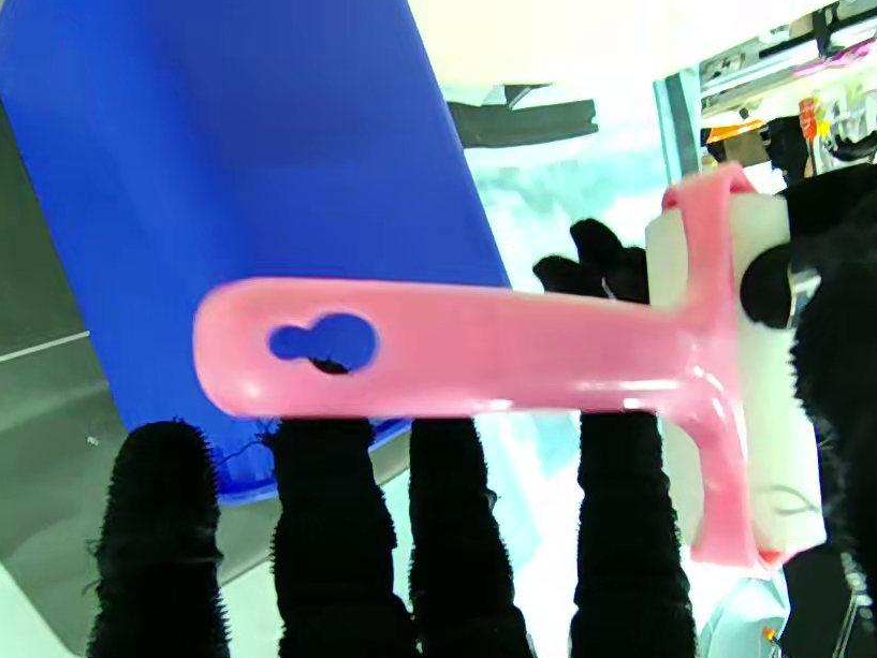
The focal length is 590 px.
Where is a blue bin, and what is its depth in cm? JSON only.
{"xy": [228, 113], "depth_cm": 24.6}
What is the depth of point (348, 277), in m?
0.284
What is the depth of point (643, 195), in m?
1.049
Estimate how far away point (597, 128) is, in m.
0.980
